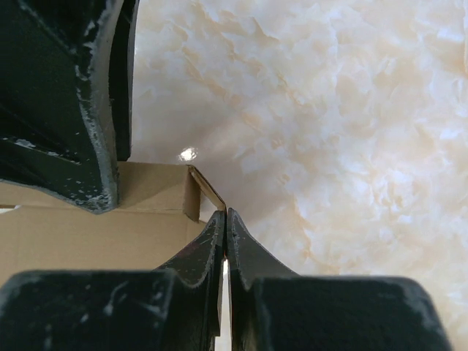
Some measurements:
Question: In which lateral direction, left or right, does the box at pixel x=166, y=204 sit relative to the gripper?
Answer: Left.

